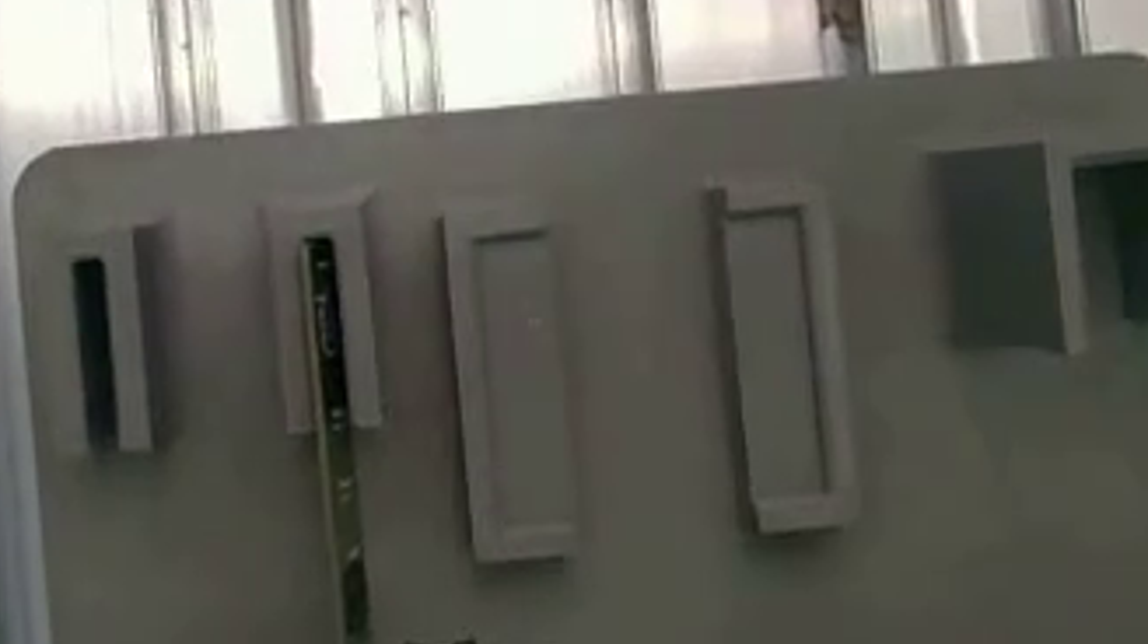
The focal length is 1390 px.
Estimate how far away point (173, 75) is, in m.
0.251
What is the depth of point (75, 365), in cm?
21.7
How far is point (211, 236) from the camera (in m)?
0.240
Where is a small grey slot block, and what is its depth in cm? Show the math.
Pixel: (509, 334)
Edge pixels: (495, 205), (527, 557)
Span in pixels = sqrt((527 - 495)**2 + (557 - 205)**2) = 353 px
True span ~ 5.8 cm
Distance from the camera = focal length * true span / span in pixels = 1390 * 5.8 / 353 = 22.8 cm
